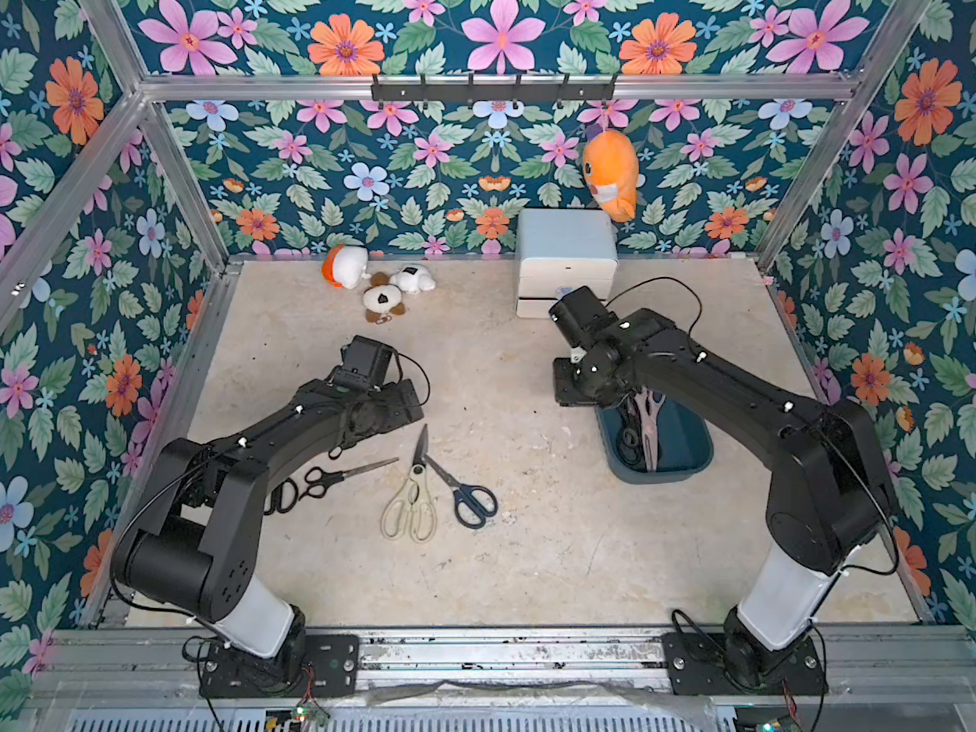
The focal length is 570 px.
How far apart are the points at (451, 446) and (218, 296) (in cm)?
60.7
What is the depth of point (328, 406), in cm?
64.5
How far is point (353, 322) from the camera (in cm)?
113.1
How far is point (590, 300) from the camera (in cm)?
73.0
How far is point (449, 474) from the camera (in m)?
0.93
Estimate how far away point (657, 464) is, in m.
0.91
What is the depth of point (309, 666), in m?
0.75
